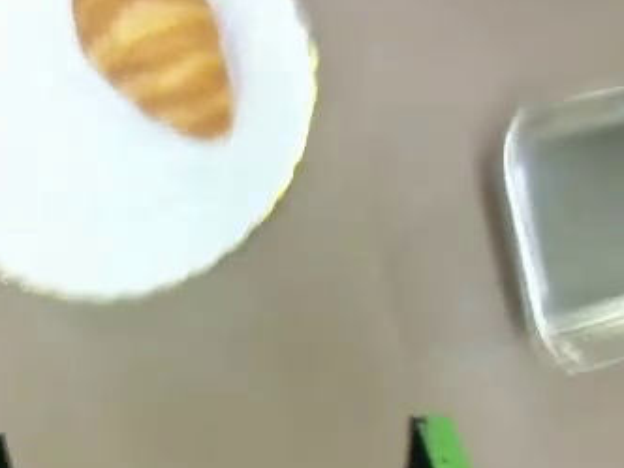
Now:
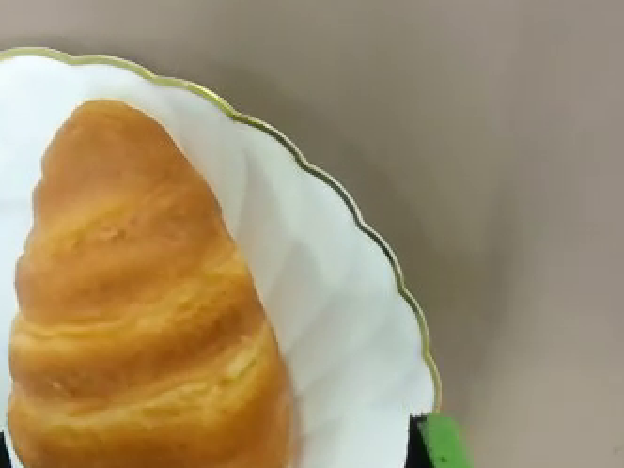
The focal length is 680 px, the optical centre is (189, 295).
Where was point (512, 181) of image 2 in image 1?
out of view
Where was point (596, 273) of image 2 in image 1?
out of view
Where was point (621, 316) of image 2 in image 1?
out of view
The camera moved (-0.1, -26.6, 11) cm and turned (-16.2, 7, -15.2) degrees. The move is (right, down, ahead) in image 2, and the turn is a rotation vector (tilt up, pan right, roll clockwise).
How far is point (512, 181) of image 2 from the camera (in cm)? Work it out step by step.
Match in image 1: out of view, so can't triangulate
Estimated depth ≈ 16.2 cm
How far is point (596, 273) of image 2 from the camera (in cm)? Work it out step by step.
Match in image 1: out of view, so can't triangulate
Estimated depth ≈ 16.9 cm
